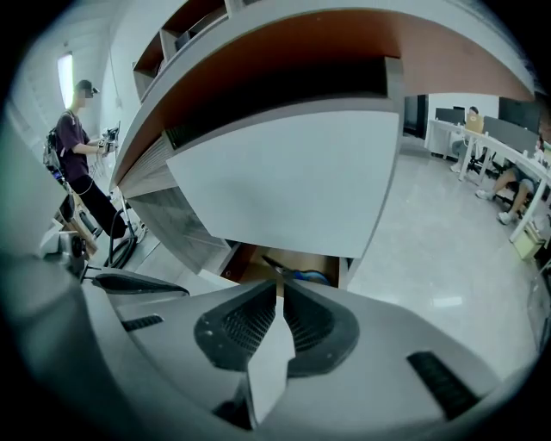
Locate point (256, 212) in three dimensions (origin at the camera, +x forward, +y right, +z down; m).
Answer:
(0.117, -0.021, -0.005)

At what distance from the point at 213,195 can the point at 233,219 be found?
0.033 metres

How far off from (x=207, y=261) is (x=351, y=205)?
97.9cm

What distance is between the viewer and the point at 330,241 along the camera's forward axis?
114 millimetres

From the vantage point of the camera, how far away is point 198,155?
9.3 cm

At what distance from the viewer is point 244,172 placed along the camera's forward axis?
92mm

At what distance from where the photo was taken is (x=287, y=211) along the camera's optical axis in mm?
105

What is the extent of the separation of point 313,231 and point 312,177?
0.050 metres

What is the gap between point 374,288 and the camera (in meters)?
0.430

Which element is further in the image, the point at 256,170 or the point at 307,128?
the point at 256,170

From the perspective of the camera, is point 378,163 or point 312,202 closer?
point 378,163

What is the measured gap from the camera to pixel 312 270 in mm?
226

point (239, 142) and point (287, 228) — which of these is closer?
point (239, 142)

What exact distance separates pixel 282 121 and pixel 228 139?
0.039 metres

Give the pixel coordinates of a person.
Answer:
(79,130)

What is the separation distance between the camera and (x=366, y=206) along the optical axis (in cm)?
8.0

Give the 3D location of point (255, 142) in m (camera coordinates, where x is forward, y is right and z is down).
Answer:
(0.074, -0.015, -0.047)

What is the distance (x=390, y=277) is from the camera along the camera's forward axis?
430mm
